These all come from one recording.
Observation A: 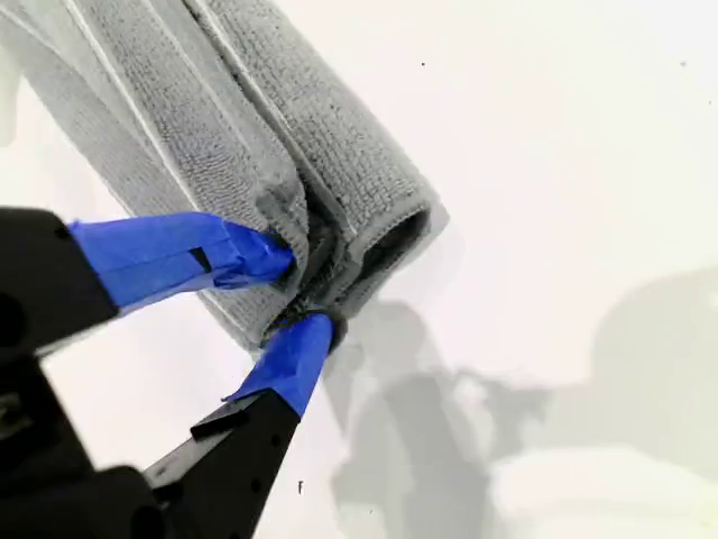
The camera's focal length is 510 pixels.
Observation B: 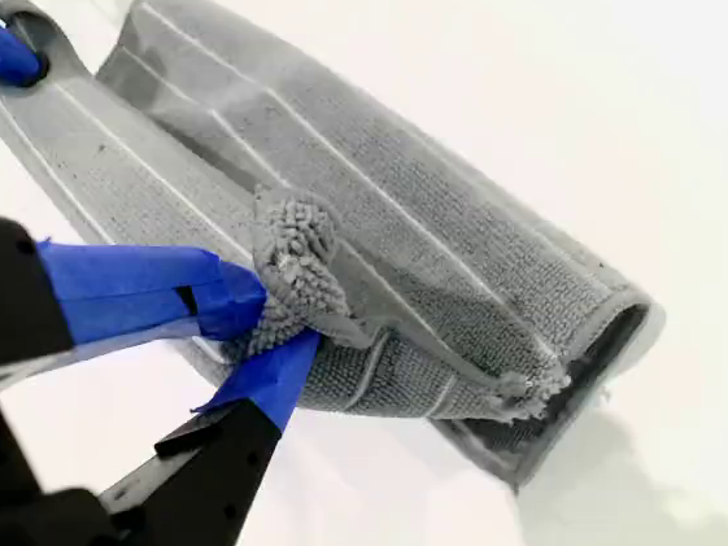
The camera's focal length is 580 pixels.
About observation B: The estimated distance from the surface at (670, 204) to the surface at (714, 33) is 4.8 centimetres.
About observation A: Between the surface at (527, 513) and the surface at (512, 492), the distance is 0.7 centimetres.
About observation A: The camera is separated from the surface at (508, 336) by 13.7 centimetres.
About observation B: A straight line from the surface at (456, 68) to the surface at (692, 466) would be 15.0 centimetres long.
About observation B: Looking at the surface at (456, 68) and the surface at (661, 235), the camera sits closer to the surface at (661, 235).
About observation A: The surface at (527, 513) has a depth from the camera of 14.2 centimetres.
